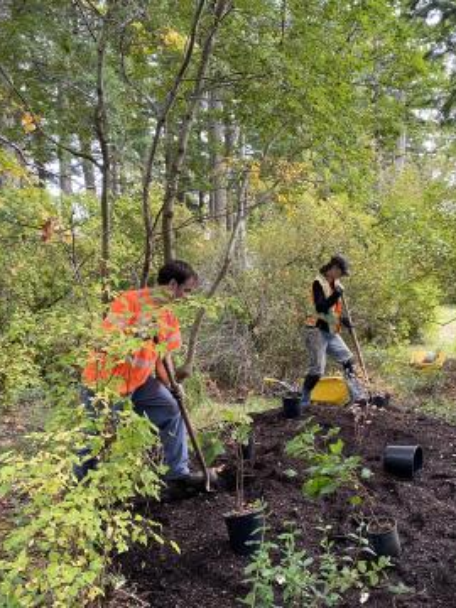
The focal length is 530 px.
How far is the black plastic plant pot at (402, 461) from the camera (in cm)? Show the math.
Edges: (382, 461), (423, 461)
True size ≈ 30.2 cm
Size in pixels = 423 - 382 = 41 px
Distance from the camera = focal length · true size / size in pixels = 530 · 30.2 / 41 = 390.4 cm
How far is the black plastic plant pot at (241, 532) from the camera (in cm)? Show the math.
Edges: (246, 509), (246, 555)
True size ≈ 25.1 cm
Size in pixels = 555 - 509 = 46 px
Distance from the camera = focal length · true size / size in pixels = 530 · 25.1 / 46 = 289.2 cm
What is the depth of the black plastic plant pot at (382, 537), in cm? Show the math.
Edges: (389, 521), (389, 557)
True size ≈ 19.1 cm
Size in pixels = 557 - 521 = 36 px
Distance from the camera = focal length · true size / size in pixels = 530 · 19.1 / 36 = 281.2 cm
